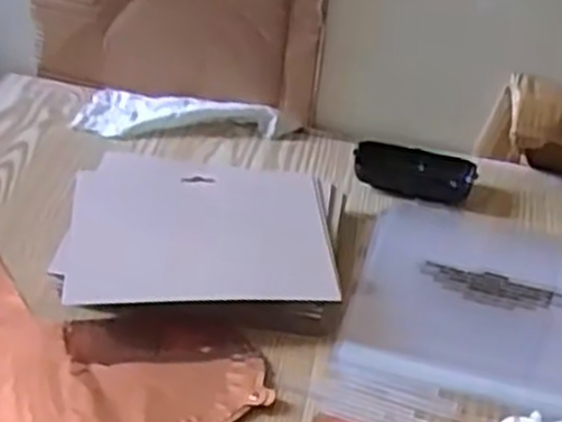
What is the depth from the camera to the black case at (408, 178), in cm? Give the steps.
Opposite edges: (353, 162), (474, 183)
Real size across the view ≈ 11.1 cm
Apparent size = √((474 - 353)² + (183 - 162)²) = 123 px
Focal length ≈ 870 px
Distance = focal length · real size / apparent size = 870 · 11.1 / 123 = 78.5 cm
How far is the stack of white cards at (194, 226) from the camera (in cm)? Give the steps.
Opposite edges: (51, 262), (339, 276)
Real size across the view ≈ 22.5 cm
Apparent size = √((339 - 51)² + (276 - 262)²) = 288 px
Distance = focal length · real size / apparent size = 870 · 22.5 / 288 = 68.0 cm
